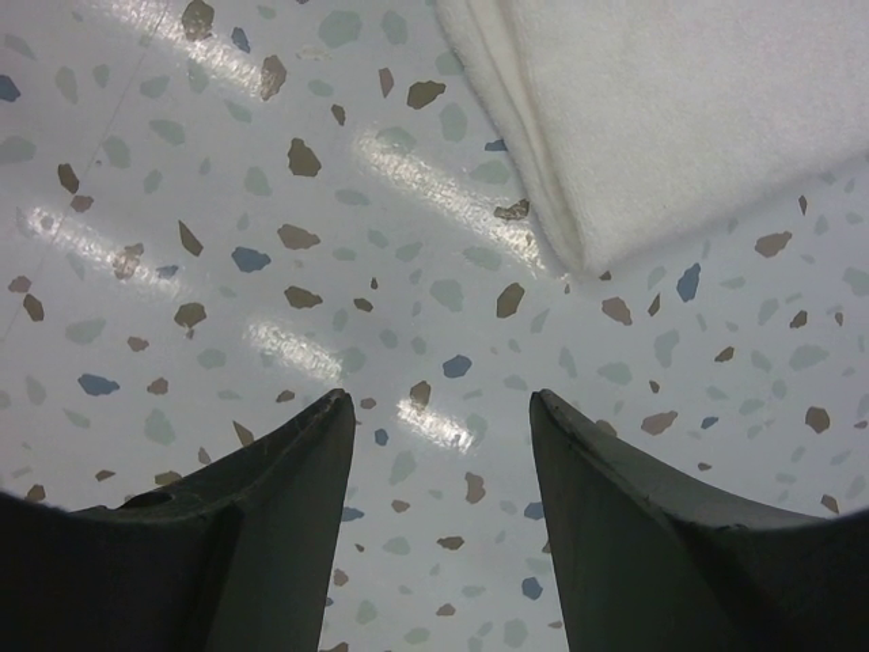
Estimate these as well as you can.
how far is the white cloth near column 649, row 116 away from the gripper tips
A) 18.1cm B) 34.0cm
A

